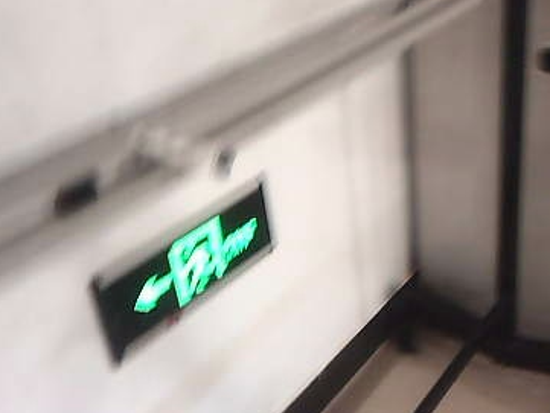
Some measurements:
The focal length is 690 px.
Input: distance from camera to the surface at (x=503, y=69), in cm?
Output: roughly 120 cm
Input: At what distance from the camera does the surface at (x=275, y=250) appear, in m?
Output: roughly 1.32 m
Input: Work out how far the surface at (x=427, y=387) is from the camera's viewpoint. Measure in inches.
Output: roughly 65 in
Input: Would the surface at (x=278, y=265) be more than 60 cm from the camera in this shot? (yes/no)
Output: yes
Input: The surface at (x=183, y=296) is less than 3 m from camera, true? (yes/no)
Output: yes
